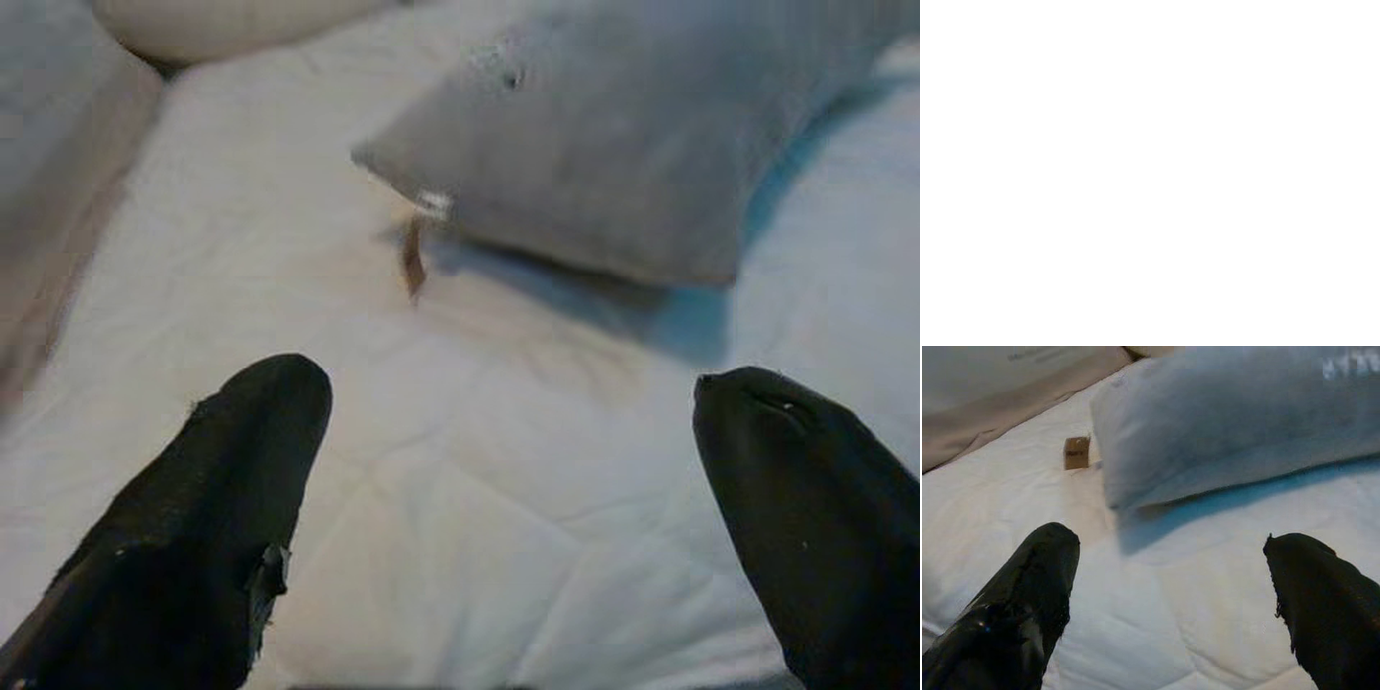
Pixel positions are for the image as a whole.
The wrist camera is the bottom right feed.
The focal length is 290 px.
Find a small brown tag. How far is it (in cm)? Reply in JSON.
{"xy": [1076, 452], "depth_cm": 43.5}
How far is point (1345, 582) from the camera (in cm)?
6.7
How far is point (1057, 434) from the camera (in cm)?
58.3
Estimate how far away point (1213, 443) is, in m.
0.264
